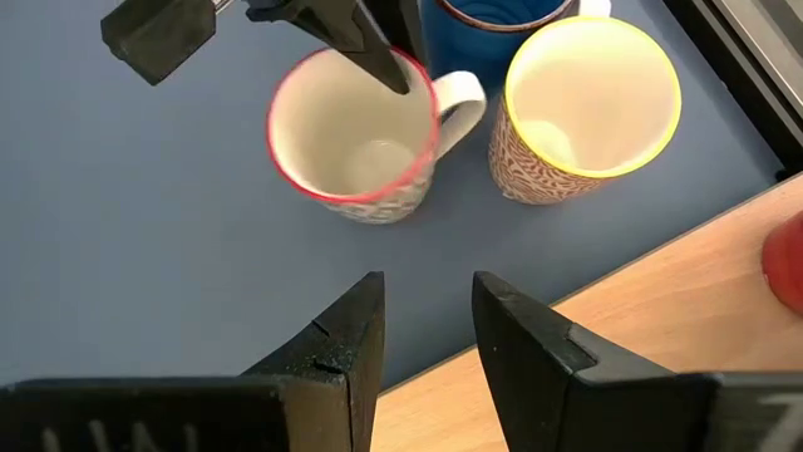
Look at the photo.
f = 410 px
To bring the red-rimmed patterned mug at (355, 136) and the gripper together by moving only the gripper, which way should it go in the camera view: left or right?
left
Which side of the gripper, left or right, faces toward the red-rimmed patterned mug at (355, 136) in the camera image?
left
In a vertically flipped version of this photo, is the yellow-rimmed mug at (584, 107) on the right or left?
right
